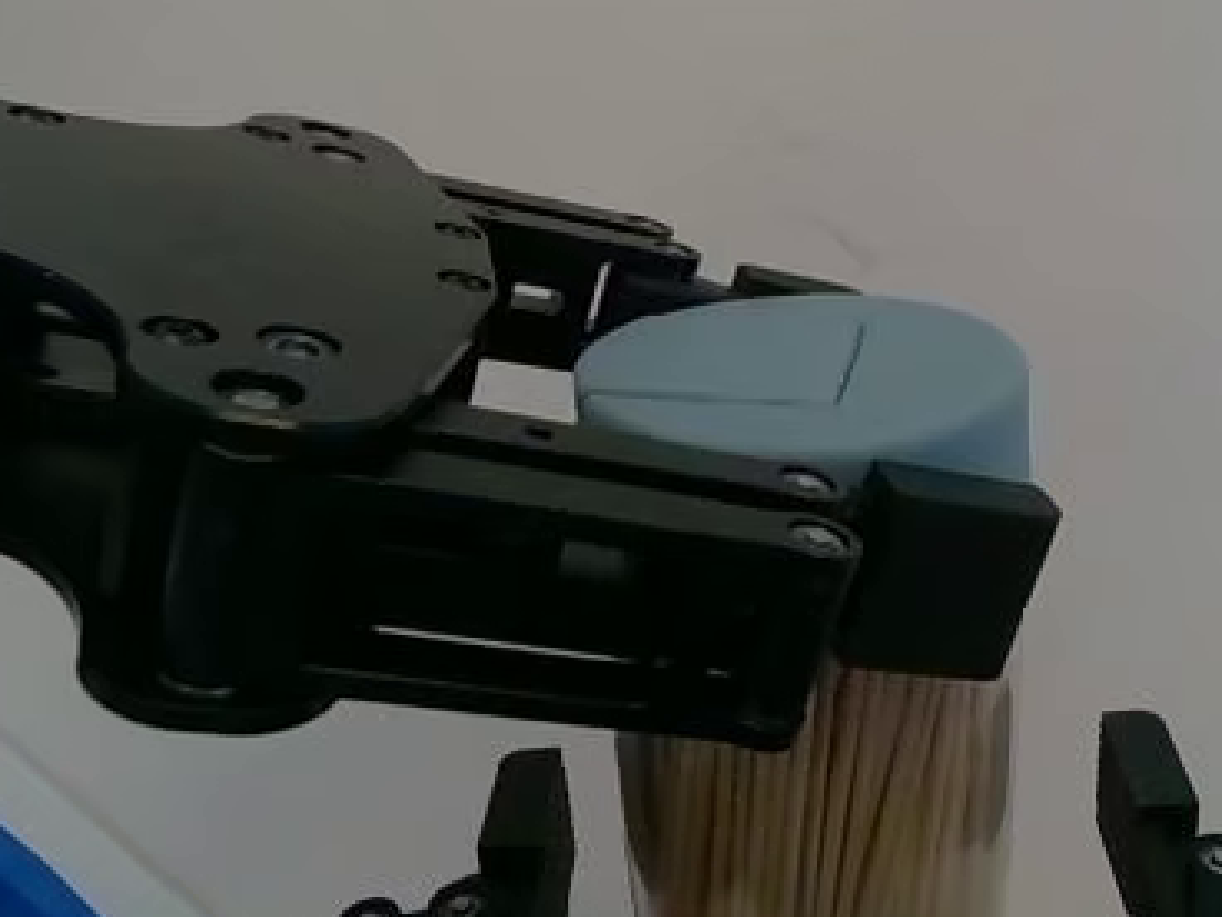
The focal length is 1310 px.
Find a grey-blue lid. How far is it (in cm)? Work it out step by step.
Position in the image: (835, 383)
Endpoints: (579, 388), (1027, 388)
Apparent size = 1027 - 579 = 448 px
True size ≈ 4.7 cm
Distance from the camera = focal length * true size / apparent size = 1310 * 4.7 / 448 = 13.7 cm
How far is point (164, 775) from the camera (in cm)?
51.9
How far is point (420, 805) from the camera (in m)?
0.48
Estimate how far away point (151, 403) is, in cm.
9.8
